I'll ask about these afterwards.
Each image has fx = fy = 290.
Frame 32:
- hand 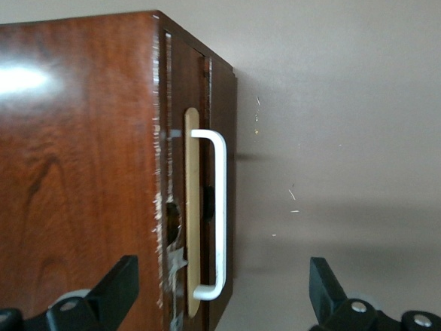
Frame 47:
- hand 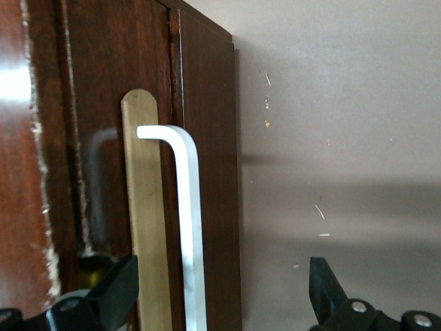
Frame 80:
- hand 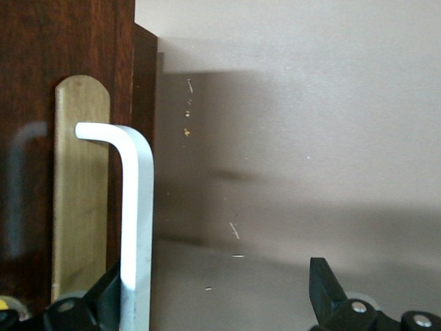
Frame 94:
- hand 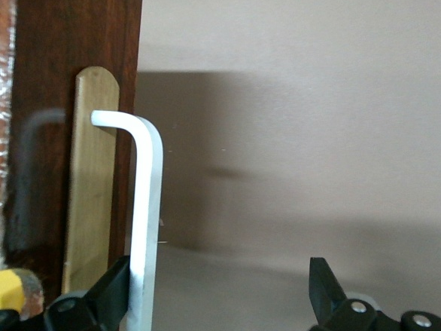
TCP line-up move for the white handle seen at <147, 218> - 33 millimetres left; 35 millimetres up
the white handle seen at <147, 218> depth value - 133 millimetres
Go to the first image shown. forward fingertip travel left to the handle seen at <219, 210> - 105 millimetres
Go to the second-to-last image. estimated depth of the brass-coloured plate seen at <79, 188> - 143 millimetres
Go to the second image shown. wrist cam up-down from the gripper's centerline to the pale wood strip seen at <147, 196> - 37 millimetres up
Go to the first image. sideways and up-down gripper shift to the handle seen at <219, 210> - 12 millimetres left; 0 millimetres up
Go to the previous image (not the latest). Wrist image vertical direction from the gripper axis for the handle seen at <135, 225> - up
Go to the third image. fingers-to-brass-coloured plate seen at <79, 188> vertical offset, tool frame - 46 millimetres up
